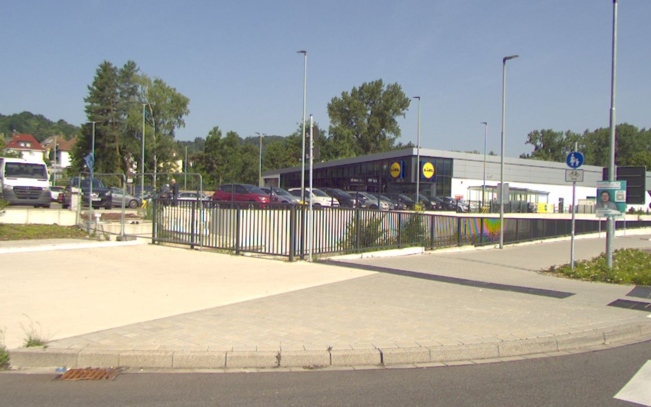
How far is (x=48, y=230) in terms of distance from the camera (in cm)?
1639

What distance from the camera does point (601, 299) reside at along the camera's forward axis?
855 cm

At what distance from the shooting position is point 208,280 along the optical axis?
29.5 feet

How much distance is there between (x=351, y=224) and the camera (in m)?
24.5

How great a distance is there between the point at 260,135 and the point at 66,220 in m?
41.3

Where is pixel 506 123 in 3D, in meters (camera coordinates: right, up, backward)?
(7.72, 3.32, -23.08)

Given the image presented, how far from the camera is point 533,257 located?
1841 centimetres

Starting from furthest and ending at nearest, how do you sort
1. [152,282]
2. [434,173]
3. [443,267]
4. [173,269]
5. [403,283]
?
[434,173]
[443,267]
[173,269]
[403,283]
[152,282]

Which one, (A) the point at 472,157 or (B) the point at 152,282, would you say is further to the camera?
(A) the point at 472,157

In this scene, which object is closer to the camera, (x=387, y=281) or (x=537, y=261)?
(x=387, y=281)

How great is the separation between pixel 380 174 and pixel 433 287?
5560cm

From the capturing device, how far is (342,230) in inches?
1141

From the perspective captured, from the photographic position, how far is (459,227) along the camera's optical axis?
2026cm

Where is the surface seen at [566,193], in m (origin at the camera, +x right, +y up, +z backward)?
(33.83, 1.36, -76.33)

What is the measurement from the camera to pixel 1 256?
10.8 m

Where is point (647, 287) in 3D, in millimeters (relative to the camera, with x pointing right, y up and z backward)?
(6011, -1511, -10311)

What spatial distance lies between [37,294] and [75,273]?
195 centimetres

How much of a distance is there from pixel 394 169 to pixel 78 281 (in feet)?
180

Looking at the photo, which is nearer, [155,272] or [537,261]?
[155,272]

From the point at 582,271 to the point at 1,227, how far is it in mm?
16427

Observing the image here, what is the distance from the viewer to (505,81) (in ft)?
75.8

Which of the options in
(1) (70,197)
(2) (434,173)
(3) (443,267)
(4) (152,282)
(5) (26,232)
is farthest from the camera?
(2) (434,173)

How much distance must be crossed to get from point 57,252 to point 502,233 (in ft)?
58.6
